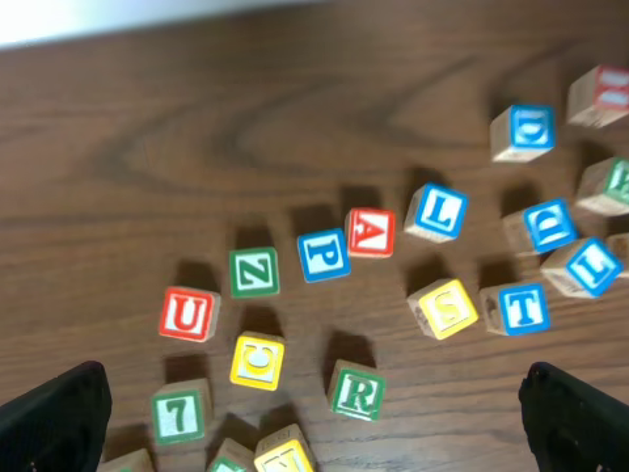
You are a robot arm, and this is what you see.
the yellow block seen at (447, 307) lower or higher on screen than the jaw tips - Higher.
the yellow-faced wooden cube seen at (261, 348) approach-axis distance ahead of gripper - 14 cm.
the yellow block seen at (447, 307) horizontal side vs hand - Right.
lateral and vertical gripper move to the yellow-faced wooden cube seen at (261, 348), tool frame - 3 cm left and 11 cm down.
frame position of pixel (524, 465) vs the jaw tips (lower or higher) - Lower.
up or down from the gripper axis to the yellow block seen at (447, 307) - Down.
